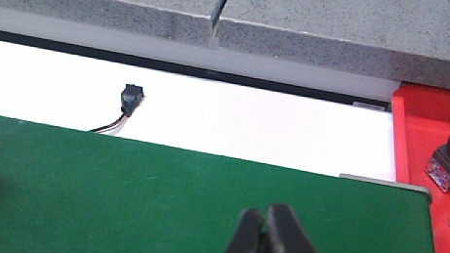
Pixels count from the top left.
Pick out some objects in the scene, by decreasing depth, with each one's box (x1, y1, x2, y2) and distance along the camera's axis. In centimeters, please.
black plastic part: [121, 84, 143, 117], 54.4 cm
black cable connector: [90, 84, 144, 133], 54.4 cm

